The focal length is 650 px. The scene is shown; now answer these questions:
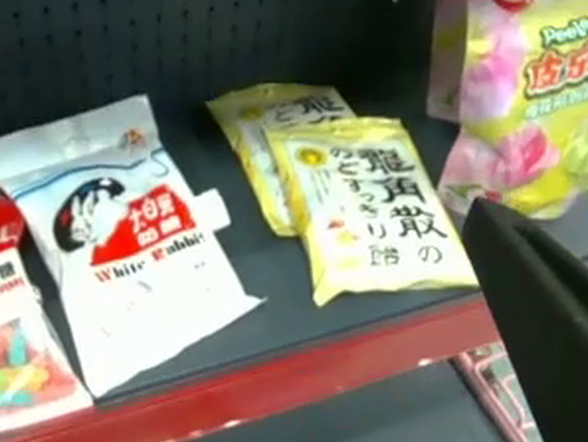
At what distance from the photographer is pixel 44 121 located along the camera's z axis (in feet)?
1.876

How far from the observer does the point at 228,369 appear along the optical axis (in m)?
0.445

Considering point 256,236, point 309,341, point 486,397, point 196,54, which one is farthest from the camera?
point 486,397

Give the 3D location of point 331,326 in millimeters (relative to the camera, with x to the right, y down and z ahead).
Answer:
(25, 77, 481)

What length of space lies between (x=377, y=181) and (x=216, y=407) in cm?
23.3

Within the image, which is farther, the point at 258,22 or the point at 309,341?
the point at 258,22

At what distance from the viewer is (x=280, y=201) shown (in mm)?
547

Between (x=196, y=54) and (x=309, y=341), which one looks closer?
(x=309, y=341)

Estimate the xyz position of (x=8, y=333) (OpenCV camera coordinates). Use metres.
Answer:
(-0.188, 0.075, 0.401)

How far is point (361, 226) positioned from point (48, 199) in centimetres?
24.0

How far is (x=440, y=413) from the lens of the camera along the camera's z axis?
0.898 metres

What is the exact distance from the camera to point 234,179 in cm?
57.3

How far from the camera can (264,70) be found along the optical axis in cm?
65.2

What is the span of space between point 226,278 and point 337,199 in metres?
0.118

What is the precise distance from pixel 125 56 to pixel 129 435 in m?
0.330

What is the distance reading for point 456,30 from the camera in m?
0.625

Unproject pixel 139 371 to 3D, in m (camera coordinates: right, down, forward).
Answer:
(-0.104, 0.103, 0.424)

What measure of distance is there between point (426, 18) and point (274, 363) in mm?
412

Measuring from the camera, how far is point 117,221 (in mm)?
466

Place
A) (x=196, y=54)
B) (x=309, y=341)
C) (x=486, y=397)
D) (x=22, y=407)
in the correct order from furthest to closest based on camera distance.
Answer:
(x=486, y=397) → (x=196, y=54) → (x=309, y=341) → (x=22, y=407)

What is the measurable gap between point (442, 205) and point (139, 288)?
28.4 centimetres

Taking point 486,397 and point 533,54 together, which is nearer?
point 533,54

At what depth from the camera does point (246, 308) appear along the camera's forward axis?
47.0 centimetres
